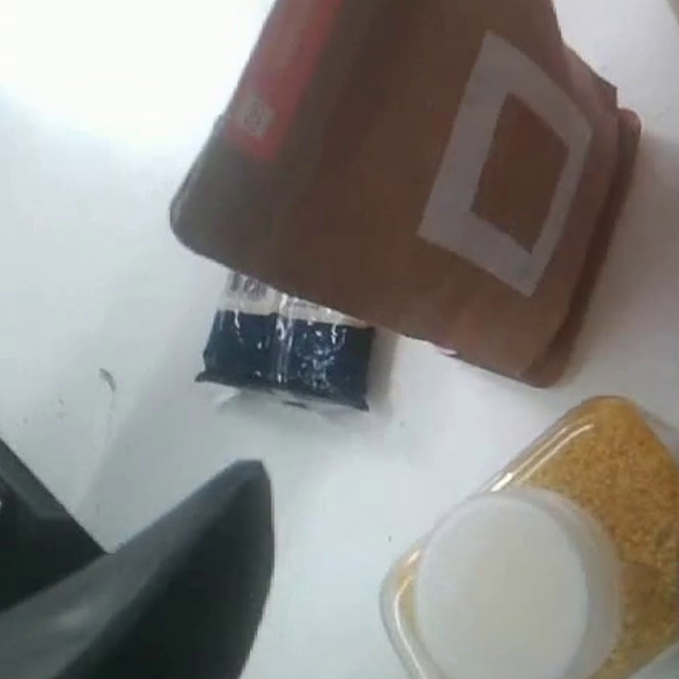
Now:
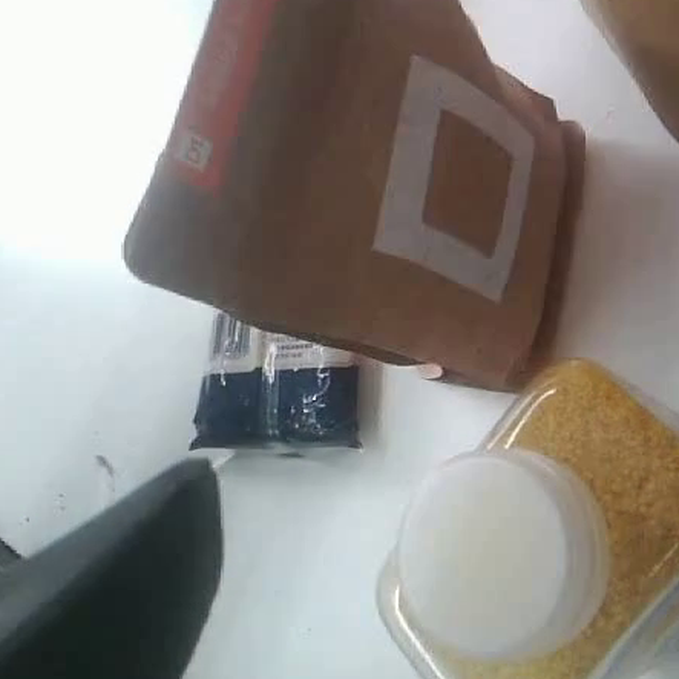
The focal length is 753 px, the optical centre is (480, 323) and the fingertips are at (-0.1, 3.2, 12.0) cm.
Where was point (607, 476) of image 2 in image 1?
[629, 526]
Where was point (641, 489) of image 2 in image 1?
[660, 545]
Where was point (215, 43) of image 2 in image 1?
[289, 5]
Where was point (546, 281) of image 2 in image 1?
[578, 275]
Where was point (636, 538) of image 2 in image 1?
[648, 592]
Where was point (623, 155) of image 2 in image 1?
[677, 154]
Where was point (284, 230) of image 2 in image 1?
[332, 207]
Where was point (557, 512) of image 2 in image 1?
[582, 574]
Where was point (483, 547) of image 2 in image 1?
[502, 594]
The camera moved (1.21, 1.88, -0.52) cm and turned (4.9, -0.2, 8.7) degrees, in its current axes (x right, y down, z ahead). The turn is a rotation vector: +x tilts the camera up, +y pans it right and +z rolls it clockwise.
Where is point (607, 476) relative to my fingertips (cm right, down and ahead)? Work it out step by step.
Same point in image 1: (629, 526)
Lens distortion: small
Without the rotation = (629, 526) rotated by (-4.9, 0.2, -8.7) degrees = (670, 571)
Disparity in y = 571 − 476 = 95 px
Pixels from centre = 571 − 323 = 248 px
Depth = (focal length × move down − pixels from centre × move ahead) ÷ disparity = (753 × 1.88 − 248 × (-0.52)) ÷ 95 = (1415.64 − (-128.96)) ÷ 95 = 1544.6 ÷ 95 = 16.3 cm
Right of the camera = (x − centre x) × depth ÷ focal length = (607 − 480) × 16.3 ÷ 753 = 2.7 cm
Down from the camera = (y − centre y) × depth ÷ focal length = (476 − 323) × 16.3 ÷ 753 = 3.3 cm
From the fingertips = (right, down, depth) − fingertips = (2.7, 3.3, 16.3) − (-0.1, 3.2, 12.0) = (2.8, 0.1, 4.3) cm
Between the fingers? no
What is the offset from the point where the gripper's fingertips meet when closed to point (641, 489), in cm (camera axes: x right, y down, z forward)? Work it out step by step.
Same point in image 1: (660, 545)
Lens distortion: small
Without the rotation = (660, 545) rotated by (-4.9, 0.2, -8.7) degrees = (705, 586)
Disparity in y = 586 − 489 = 97 px
Pixels from centre = 586 − 323 = 263 px
Depth = (focal length × move down − pixels from centre × move ahead) ÷ disparity = (753 × 1.88 − 263 × (-0.52)) ÷ 97 = (1415.64 − (-136.76)) ÷ 97 = 1552.4 ÷ 97 = 16.0 cm
Right of the camera = (x − centre x) × depth ÷ focal length = (641 − 480) × 16.0 ÷ 753 = 3.4 cm
Down from the camera = (y − centre y) × depth ÷ focal length = (489 − 323) × 16.0 ÷ 753 = 3.5 cm
From the fingertips = (right, down, depth) − fingertips = (3.4, 3.5, 16.0) − (-0.1, 3.2, 12.0) = (3.5, 0.3, 4.0) cm
Between the fingers? no
